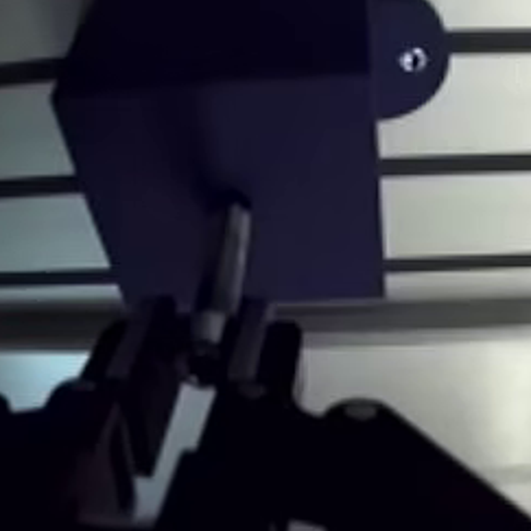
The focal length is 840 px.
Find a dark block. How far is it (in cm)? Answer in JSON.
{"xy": [215, 103], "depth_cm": 18.4}
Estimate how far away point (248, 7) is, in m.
0.202
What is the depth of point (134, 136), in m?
0.190
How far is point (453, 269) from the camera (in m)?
0.329
